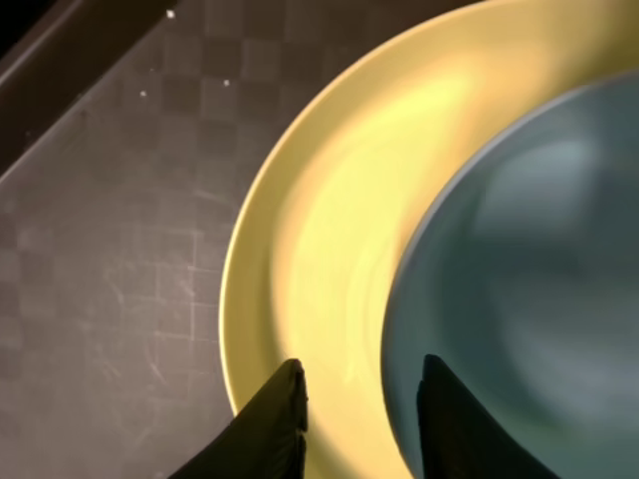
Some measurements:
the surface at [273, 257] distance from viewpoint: 0.14 m
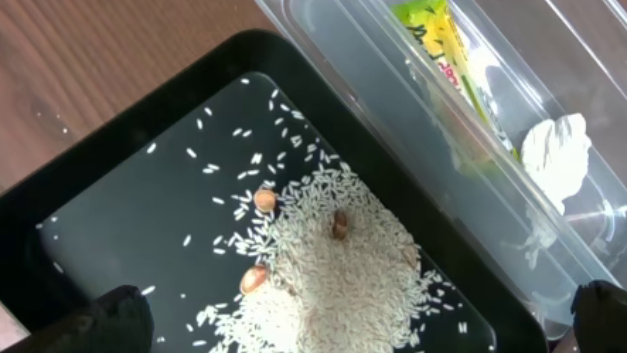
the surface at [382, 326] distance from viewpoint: 0.29 m
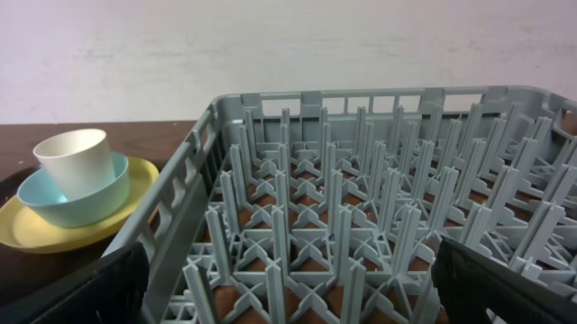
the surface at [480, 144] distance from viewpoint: 0.31 m
